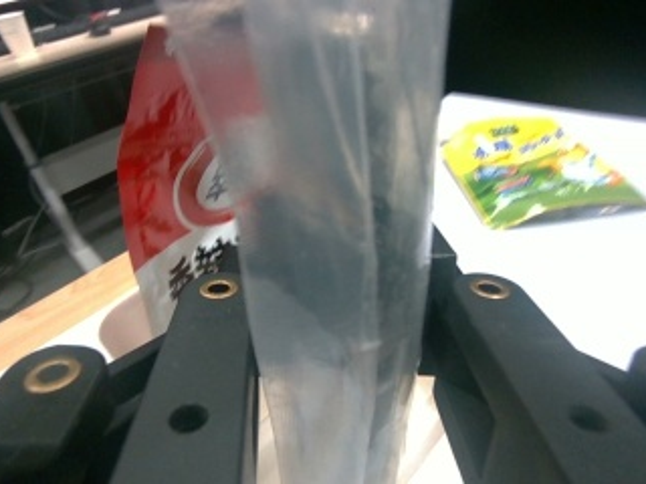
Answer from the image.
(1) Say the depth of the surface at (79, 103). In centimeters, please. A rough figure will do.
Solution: 163
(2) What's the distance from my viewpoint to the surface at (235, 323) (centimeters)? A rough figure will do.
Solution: 7
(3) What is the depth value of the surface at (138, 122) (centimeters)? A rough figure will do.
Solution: 18
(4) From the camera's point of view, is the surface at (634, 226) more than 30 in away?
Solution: no
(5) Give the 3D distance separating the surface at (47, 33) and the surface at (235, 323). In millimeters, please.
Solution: 1507
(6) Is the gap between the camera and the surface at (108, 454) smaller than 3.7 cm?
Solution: no
